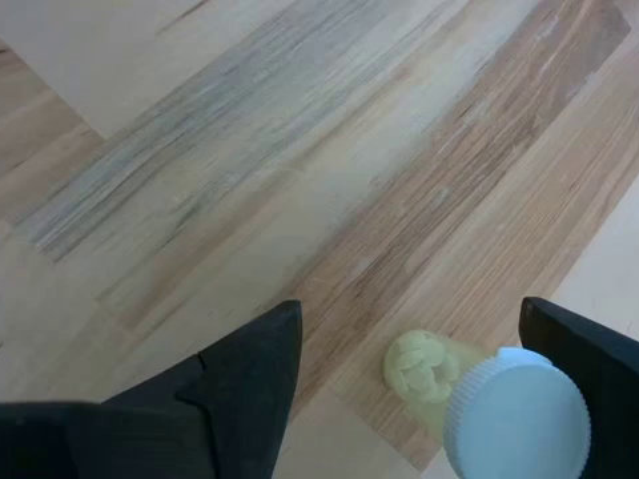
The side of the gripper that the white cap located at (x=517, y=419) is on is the right.
